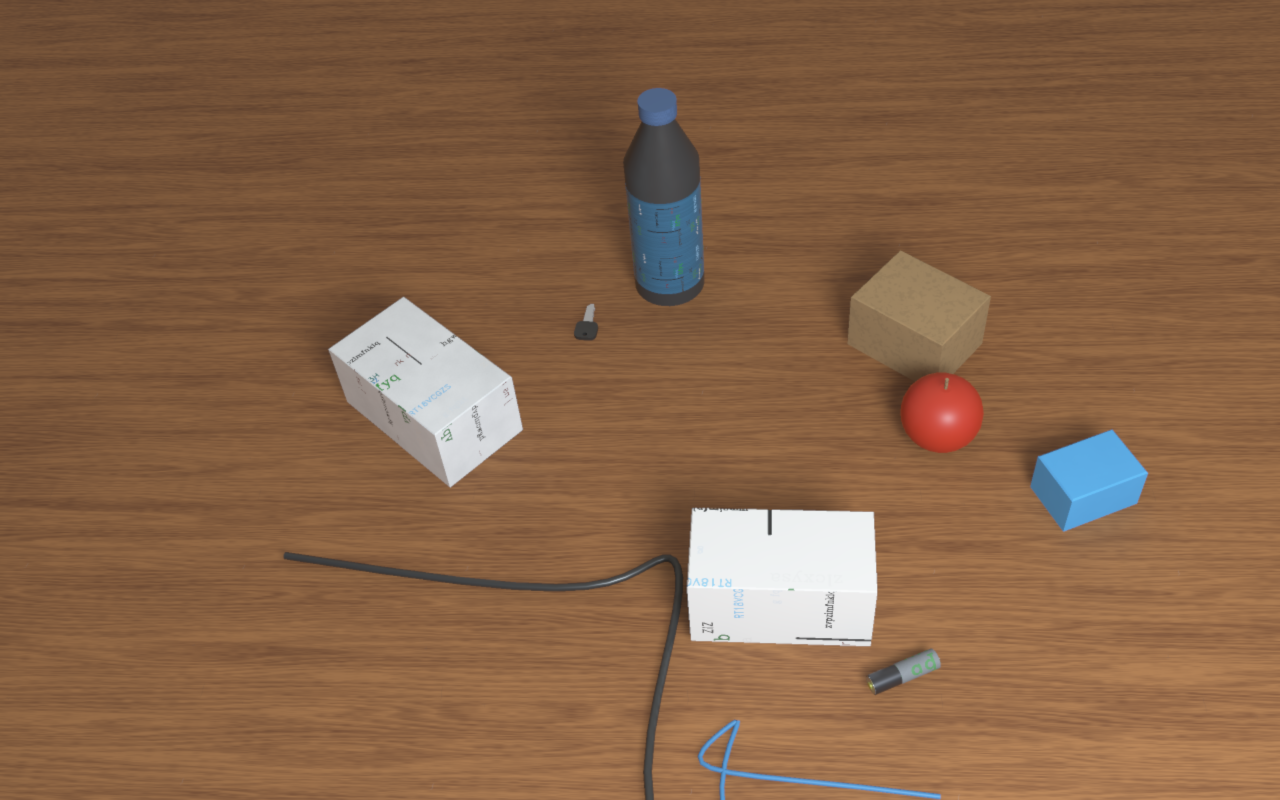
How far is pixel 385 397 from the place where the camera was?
1030 millimetres

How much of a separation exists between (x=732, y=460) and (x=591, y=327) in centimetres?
18.6

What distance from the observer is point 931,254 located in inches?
46.45

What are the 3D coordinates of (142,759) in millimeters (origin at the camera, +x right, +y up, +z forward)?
(-340, -245, 915)

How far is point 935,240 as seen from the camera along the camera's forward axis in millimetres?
1191

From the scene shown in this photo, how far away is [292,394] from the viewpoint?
3.685 ft

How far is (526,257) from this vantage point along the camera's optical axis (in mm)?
1212

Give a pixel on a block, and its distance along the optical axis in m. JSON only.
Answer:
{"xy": [1088, 480], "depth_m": 0.963}

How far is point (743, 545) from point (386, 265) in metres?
0.484

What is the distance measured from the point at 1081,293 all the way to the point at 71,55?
1.092 metres

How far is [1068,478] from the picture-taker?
96.6 cm

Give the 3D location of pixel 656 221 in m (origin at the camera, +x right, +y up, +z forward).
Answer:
(0.013, 0.145, 1.086)

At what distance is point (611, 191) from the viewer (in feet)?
4.145

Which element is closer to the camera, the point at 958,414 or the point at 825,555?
the point at 825,555

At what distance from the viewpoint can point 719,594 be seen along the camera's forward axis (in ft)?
2.938

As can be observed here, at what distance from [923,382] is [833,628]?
0.698 feet

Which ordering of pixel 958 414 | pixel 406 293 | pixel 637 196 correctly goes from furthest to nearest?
pixel 406 293 → pixel 637 196 → pixel 958 414

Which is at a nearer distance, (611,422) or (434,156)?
(611,422)
